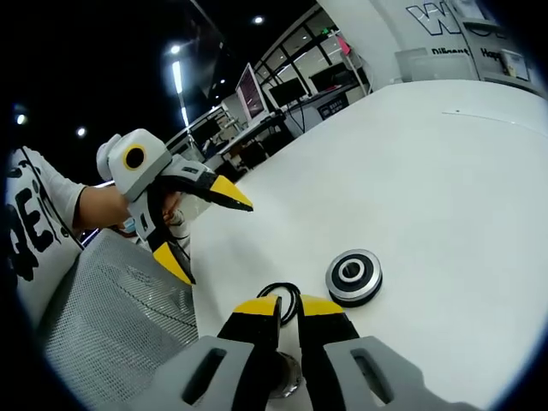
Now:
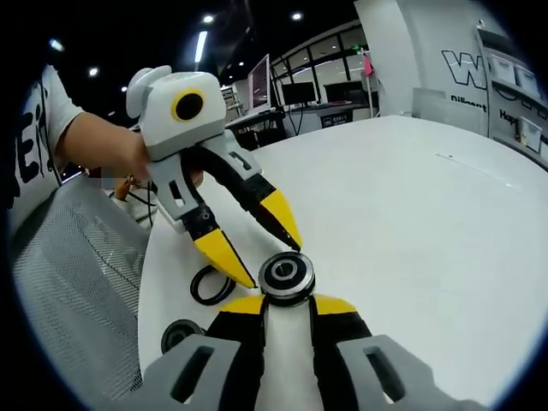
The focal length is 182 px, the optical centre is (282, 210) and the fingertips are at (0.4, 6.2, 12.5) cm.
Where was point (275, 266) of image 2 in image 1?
[341, 268]
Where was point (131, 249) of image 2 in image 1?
[173, 289]
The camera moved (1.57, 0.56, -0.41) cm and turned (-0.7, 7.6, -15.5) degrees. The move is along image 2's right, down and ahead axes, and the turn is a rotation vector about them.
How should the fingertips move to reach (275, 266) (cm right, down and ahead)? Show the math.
Match in image 1: (341, 268)
Lens distortion: too large to triangulate
Depth ≈ 13.1 cm
Right of the camera ≈ -0.5 cm
Down from the camera ≈ 4.2 cm
Offset = (right, down, depth) − fingertips = (-0.5, 4.2, 13.1) − (0.4, 6.2, 12.5) = (-0.9, -2.0, 0.6) cm
Would the fingertips close on that exact spot? no
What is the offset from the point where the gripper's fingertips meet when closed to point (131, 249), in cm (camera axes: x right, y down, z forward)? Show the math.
Match in image 1: (173, 289)
Lens distortion: too large to triangulate
Depth ≈ 21.5 cm
Right of the camera ≈ -24.7 cm
Down from the camera ≈ 6.4 cm
Offset = (right, down, depth) − fingertips = (-24.7, 6.4, 21.5) − (0.4, 6.2, 12.5) = (-25.1, 0.2, 9.0) cm
Would the fingertips close on that exact spot? no
